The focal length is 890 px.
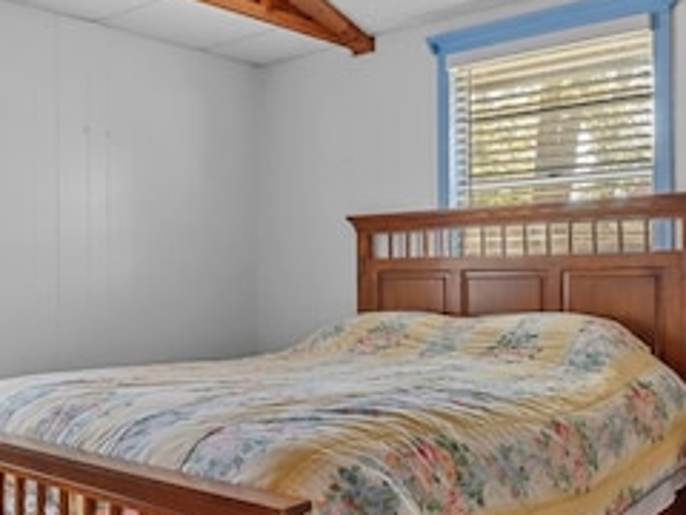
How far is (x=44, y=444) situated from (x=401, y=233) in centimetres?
248

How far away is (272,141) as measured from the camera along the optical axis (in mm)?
5125

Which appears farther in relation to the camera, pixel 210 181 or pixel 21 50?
pixel 210 181

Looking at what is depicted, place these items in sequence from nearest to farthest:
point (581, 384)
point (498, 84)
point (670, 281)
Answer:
1. point (581, 384)
2. point (670, 281)
3. point (498, 84)

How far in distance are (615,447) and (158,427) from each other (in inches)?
57.9

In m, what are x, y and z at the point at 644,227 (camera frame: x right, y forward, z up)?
(1.25, 3.69, 0.12)

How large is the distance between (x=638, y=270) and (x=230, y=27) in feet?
7.46

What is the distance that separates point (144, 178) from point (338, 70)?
1.19 meters

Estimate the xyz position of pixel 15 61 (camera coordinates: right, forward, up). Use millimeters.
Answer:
(-1467, 3986, 876)

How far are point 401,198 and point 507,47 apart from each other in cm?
90

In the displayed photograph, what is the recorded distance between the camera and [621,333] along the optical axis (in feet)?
11.3

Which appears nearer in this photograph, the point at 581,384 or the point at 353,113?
the point at 581,384

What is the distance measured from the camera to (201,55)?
487cm

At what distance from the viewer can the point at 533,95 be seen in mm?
4096

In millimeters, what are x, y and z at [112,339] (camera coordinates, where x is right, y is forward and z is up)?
(-1136, 4368, -403)

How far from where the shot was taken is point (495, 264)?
13.3ft

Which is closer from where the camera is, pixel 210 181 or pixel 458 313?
pixel 458 313

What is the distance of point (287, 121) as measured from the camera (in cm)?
505

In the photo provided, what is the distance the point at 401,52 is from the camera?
14.9 feet

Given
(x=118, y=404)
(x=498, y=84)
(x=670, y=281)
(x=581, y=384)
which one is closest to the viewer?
(x=118, y=404)

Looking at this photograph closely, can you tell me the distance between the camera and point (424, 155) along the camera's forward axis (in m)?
4.43

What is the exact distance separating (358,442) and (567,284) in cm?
206

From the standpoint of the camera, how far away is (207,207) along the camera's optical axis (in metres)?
4.91
